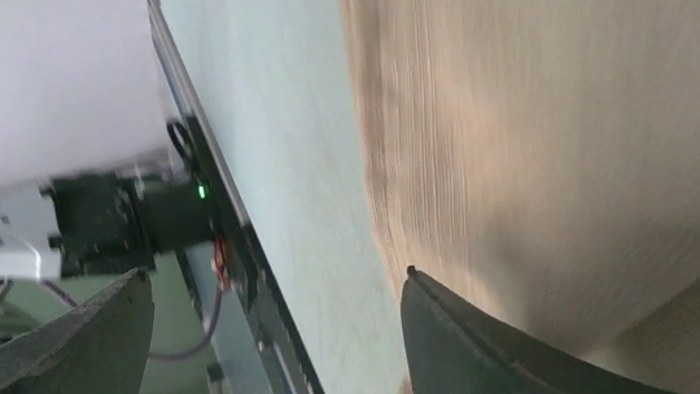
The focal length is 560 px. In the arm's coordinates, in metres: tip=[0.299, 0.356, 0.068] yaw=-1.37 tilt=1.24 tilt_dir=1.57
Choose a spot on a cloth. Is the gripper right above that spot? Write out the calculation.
Cloth: pixel (587, 39)
Where the gripper would land: (438, 236)
Error right in the image ~ 0.023 m
Error up in the image ~ 0.068 m
Image right, in the arm's axes = (cos(yaw), sin(yaw)) = (cos(-1.37), sin(-1.37)) = (0.199, -0.980)
Image up, in the arm's axes = (-sin(yaw), cos(yaw)) = (0.980, 0.199)
Move = error right * image right + error up * image up = 0.023 * (0.199, -0.980) + 0.068 * (0.980, 0.199) = (0.071, -0.009) m
New position = tip + move = (0.299, 0.356) + (0.071, -0.009) = (0.370, 0.347) m
Length of the move = sqrt(0.071**2 + (-0.009)**2) = 0.072 m
Lined up (within 0.02 m)? 0.072 >= 0.02, so no
